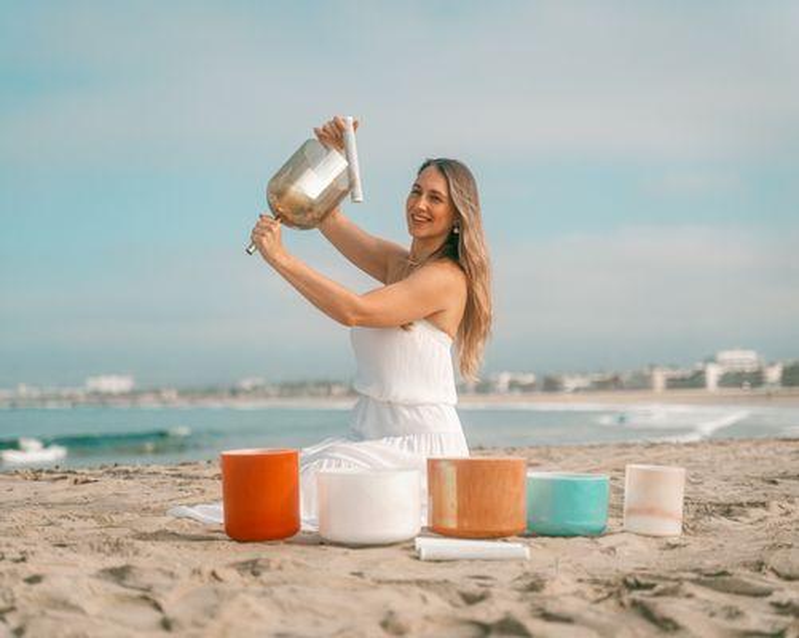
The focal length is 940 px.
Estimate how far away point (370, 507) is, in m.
3.133
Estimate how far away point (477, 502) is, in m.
3.234
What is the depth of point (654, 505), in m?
3.500
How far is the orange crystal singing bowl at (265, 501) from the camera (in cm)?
321.1
